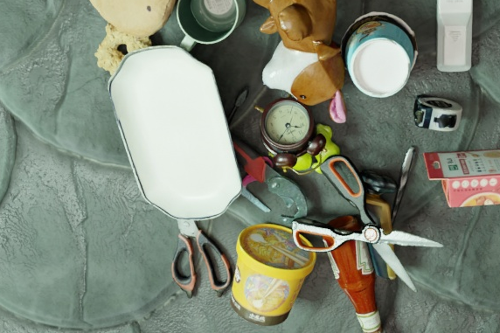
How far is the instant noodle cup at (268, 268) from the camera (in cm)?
119.8
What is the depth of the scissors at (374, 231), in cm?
114.1
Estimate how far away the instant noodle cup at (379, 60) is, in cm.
108.5
